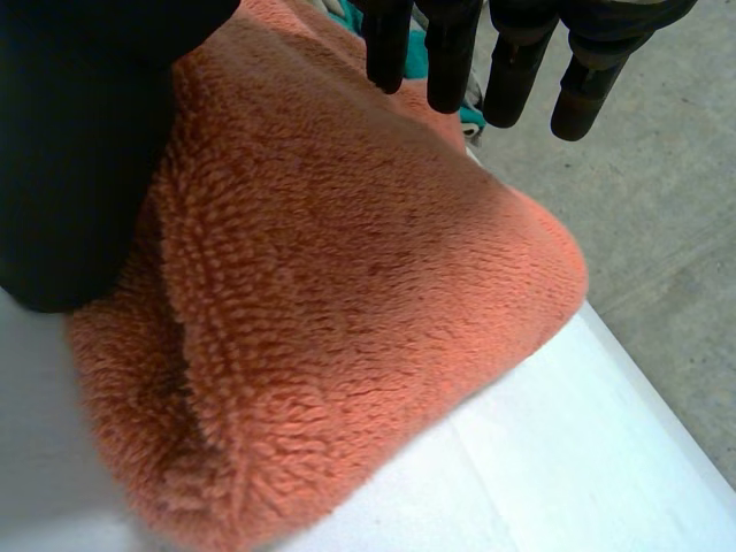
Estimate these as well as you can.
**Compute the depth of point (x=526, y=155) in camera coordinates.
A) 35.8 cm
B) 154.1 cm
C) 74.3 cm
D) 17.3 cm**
C) 74.3 cm

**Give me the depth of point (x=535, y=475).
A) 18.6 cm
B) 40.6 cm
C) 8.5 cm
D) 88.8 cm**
A) 18.6 cm

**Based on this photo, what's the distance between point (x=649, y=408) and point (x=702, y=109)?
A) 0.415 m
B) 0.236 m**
A) 0.415 m

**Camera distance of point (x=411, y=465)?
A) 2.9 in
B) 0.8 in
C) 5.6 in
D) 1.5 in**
C) 5.6 in

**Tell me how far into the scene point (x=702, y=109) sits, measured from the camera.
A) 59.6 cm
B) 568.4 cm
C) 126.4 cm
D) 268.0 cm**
A) 59.6 cm

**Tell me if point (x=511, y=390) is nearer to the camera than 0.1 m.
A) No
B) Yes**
A) No

